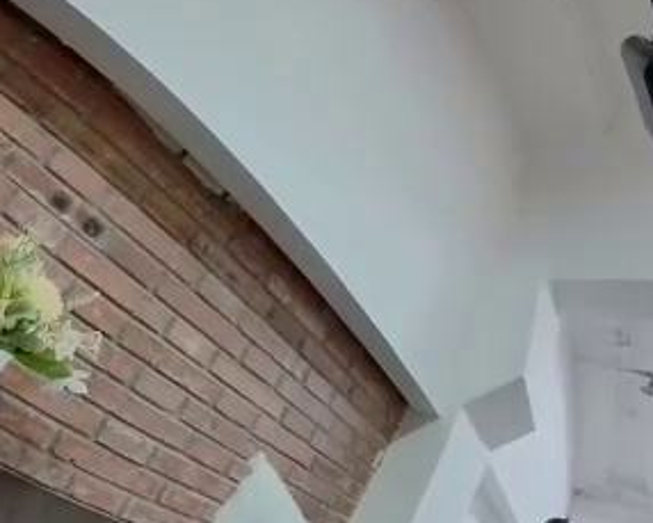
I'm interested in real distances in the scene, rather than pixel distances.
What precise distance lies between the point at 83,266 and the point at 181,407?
1.076 ft

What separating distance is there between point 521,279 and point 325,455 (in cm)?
97.1

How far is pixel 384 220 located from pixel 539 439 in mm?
2022

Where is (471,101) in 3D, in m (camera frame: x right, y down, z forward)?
(0.603, -0.686, 1.484)

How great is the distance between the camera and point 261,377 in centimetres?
73.7

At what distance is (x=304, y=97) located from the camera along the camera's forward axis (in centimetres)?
77.5

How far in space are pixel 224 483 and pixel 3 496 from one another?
18.17 inches

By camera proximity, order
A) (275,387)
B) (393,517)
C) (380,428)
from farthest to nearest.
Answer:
1. (380,428)
2. (393,517)
3. (275,387)

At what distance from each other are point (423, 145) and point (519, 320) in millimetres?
645

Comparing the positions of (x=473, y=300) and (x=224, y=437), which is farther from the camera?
(x=473, y=300)

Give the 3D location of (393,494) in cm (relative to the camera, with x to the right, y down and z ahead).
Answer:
(23.8, 69.0, 90.2)

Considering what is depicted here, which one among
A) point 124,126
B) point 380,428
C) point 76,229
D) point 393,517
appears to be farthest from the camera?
point 380,428

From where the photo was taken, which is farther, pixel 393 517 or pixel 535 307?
pixel 535 307

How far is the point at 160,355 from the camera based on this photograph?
58.5cm

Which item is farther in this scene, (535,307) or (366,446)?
(535,307)

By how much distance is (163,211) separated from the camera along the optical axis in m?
0.642

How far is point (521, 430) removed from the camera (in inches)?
45.36

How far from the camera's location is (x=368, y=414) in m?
0.992

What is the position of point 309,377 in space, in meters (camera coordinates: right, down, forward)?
(-0.038, 0.289, 0.838)

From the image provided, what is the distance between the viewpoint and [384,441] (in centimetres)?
103.9

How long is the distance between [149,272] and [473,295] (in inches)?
42.52

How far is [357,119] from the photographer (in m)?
0.891

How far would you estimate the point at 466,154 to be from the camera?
1348 mm
